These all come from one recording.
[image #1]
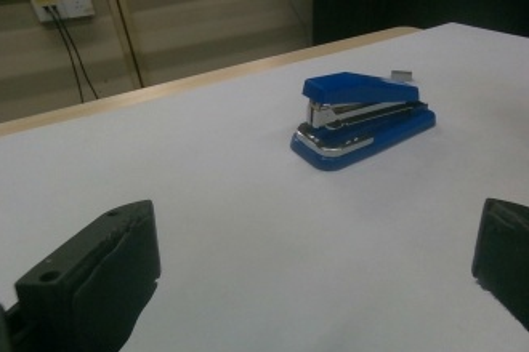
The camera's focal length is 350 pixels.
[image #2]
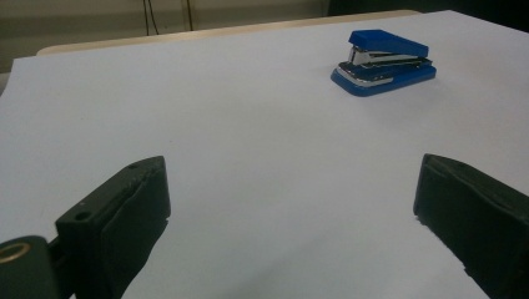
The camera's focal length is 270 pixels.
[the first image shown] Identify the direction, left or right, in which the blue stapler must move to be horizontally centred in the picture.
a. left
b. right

a. left

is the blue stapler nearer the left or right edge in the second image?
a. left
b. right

b. right

